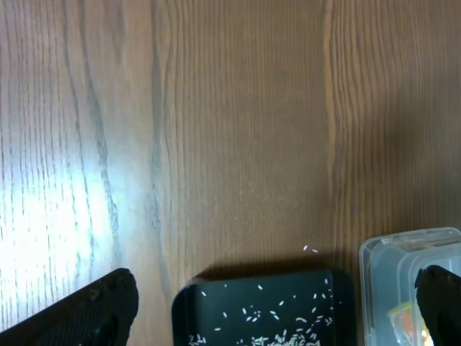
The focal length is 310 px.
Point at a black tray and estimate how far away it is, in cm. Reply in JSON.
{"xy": [217, 307], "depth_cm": 34.0}
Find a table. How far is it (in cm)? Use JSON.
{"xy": [253, 114], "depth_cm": 35.3}
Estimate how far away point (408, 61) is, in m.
0.39
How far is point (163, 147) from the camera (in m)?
0.33
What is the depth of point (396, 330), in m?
0.37
